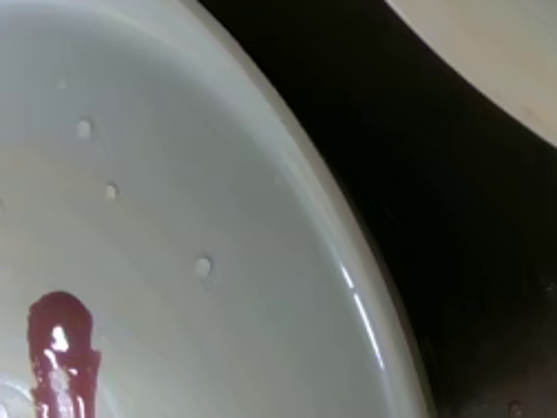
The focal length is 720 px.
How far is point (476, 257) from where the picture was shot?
103 mm

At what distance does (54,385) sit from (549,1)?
0.100m

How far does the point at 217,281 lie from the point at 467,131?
44mm

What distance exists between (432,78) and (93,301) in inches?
2.58

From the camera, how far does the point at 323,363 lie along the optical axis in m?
0.106

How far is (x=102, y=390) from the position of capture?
0.126 m

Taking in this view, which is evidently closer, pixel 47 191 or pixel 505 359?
pixel 505 359

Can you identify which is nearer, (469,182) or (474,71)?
(474,71)

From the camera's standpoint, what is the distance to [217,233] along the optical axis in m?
0.113

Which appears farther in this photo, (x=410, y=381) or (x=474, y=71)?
(x=410, y=381)

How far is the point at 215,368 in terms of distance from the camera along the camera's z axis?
0.378 ft

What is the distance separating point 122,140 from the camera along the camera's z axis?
0.120 m

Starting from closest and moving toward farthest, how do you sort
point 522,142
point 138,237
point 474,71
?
point 474,71 < point 522,142 < point 138,237

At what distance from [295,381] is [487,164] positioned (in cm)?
4.3

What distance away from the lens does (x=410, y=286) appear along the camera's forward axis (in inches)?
4.34

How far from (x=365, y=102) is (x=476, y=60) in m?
0.032

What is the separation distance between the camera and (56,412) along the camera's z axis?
13.1 cm

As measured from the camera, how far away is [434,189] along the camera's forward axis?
105 mm

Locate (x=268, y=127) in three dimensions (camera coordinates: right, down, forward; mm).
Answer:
(-1, -11, 106)

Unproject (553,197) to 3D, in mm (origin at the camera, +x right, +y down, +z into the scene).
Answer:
(38, -2, 96)

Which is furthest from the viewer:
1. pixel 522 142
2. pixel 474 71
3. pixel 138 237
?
pixel 138 237

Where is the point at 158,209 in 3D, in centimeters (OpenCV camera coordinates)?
(-1.8, 0.0, 11.8)
